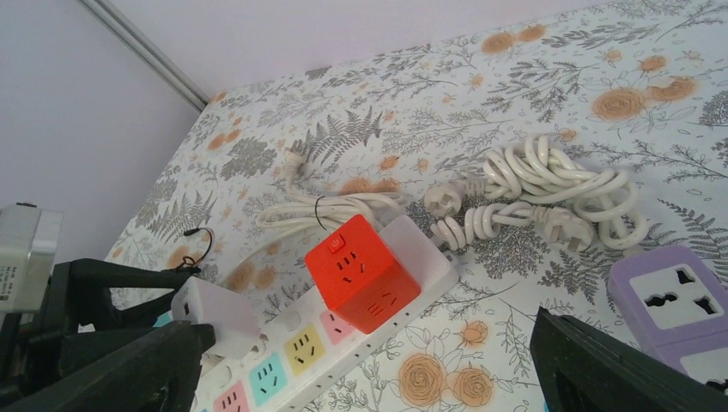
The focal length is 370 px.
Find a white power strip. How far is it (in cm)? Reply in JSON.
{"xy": [314, 348], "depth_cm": 31.5}
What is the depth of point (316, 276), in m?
0.280
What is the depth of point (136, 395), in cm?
7.3
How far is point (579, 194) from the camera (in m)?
0.283
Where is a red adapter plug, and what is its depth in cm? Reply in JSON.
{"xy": [367, 287], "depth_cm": 25.7}
